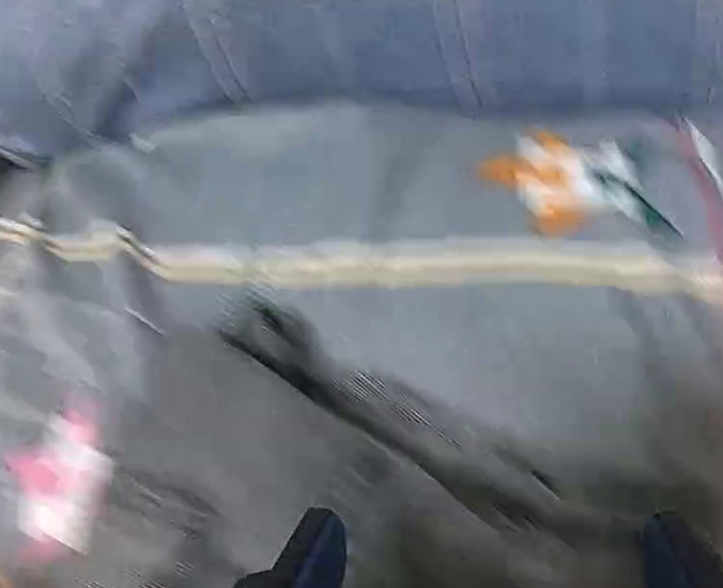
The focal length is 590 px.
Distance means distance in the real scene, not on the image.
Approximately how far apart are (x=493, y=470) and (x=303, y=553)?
111 millimetres

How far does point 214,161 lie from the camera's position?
354 millimetres

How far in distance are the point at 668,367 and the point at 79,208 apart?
371mm

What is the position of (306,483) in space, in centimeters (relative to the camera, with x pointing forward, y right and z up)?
(20.4, -2.1, -6.7)

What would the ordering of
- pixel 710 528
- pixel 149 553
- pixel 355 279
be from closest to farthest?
1. pixel 710 528
2. pixel 149 553
3. pixel 355 279

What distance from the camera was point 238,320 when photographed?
0.897 ft

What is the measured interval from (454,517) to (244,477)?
0.080 metres

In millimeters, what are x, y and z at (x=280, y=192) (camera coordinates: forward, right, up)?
(320, -46, 56)

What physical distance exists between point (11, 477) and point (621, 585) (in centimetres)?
29.1

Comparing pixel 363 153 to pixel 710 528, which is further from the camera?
pixel 363 153

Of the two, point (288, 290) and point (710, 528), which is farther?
point (288, 290)

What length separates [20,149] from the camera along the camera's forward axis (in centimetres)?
45.7

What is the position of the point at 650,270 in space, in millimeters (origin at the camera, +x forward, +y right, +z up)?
(239, 127, 12)

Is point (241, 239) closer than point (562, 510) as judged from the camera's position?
No

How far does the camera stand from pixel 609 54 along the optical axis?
0.294 metres

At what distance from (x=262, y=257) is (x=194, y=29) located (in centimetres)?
17.4

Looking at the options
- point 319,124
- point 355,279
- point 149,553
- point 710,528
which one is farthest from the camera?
point 319,124

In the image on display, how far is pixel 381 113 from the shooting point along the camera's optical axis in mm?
340

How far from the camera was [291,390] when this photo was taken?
0.228 metres

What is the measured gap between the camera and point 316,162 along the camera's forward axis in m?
0.328

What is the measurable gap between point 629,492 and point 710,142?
22.9 centimetres

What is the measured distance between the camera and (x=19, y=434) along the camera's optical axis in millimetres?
274

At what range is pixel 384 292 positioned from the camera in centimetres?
26.1
